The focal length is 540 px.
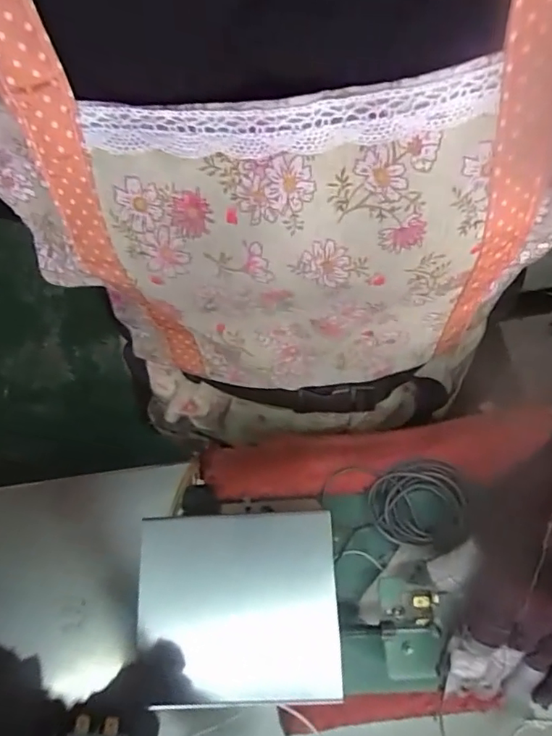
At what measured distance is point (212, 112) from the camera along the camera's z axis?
0.211 meters

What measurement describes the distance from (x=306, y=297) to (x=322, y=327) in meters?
0.034

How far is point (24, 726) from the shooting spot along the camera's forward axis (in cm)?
25.5

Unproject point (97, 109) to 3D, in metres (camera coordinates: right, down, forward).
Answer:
(-0.070, -0.101, 0.209)

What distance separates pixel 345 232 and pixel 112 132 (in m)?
0.103

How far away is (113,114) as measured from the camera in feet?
0.689

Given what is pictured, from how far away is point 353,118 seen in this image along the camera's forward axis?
20.3 centimetres

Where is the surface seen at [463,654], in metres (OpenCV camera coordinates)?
(0.108, 0.166, 0.310)

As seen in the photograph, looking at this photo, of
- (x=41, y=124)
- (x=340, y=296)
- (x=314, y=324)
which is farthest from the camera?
(x=314, y=324)

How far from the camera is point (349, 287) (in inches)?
9.94

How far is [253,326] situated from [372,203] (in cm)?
9.6

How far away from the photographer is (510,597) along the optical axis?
0.966 feet

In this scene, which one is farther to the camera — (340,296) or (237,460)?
(237,460)

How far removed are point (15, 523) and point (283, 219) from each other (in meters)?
0.355

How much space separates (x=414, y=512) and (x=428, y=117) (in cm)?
30.7

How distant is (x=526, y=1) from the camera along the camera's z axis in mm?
177

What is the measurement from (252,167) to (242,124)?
0.016 m

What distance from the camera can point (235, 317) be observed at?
281 mm

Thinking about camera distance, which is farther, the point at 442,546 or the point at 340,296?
the point at 442,546

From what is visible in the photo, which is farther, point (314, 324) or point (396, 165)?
point (314, 324)

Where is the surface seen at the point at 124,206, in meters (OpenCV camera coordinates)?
(-0.065, -0.069, 0.228)

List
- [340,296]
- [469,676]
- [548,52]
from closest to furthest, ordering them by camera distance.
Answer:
1. [548,52]
2. [340,296]
3. [469,676]

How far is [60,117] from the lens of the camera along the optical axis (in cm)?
20.9
